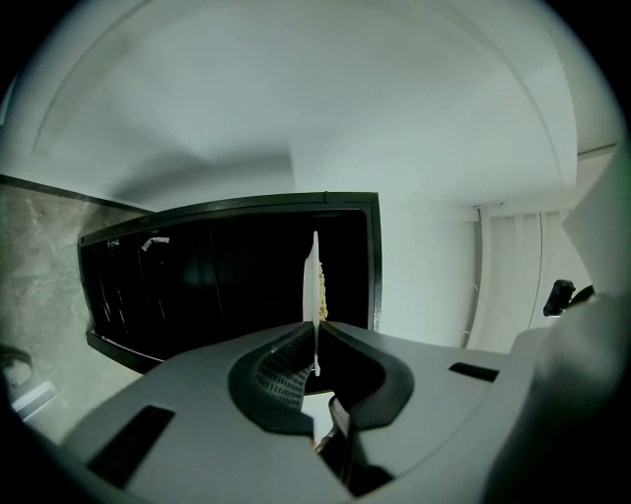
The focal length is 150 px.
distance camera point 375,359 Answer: ~2.1 inches
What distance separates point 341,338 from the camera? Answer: ~3.0 inches
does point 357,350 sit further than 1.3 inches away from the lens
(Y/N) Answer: Y
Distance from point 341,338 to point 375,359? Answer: ~1.0 inches
